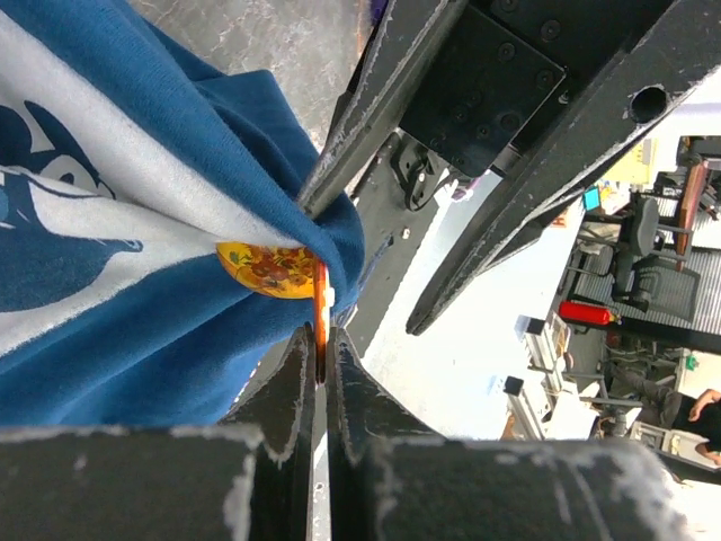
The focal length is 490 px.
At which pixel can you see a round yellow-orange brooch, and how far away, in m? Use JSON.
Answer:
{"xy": [272, 269], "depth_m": 0.154}

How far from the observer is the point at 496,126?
0.171 metres

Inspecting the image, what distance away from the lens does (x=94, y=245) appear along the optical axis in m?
0.189

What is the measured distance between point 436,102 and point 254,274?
8.9 cm

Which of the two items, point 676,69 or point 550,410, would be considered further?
point 550,410

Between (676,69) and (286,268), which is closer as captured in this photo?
(676,69)

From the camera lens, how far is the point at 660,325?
4175 millimetres

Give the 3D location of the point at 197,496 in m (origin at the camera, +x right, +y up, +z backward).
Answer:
(-0.010, -0.014, -0.030)

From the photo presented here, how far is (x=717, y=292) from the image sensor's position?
13.380 ft

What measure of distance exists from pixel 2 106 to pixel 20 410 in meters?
0.122

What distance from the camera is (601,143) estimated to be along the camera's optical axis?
12.8cm

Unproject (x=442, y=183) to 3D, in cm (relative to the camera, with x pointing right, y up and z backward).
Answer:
(8.4, 9.1, -51.4)

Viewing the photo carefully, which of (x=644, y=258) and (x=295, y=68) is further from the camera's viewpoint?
(x=644, y=258)

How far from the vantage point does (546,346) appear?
92.0 cm

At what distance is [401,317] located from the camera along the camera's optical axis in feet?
1.645

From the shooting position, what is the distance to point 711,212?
4.166m

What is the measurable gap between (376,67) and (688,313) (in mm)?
4652

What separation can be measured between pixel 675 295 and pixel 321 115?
4.435m
